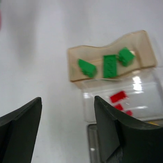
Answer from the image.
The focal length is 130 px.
How far should the end effector advance along its axis to be level with the amber-tinted translucent box located at (72, 57) (inches)? Number only.
=> 6.3
